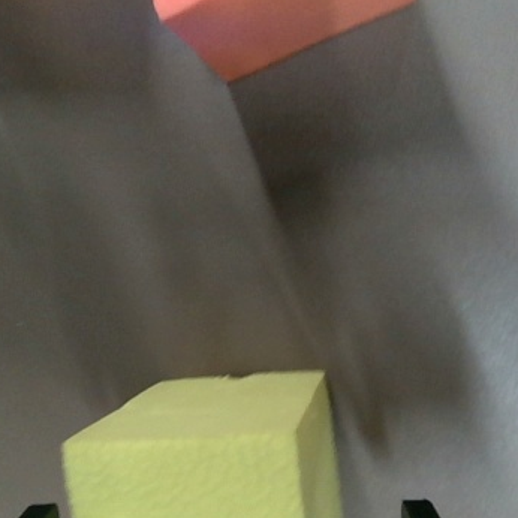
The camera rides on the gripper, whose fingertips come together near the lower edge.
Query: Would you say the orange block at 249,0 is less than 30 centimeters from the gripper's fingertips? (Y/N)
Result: Y
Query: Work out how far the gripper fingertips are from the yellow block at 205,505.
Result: 0.036 meters
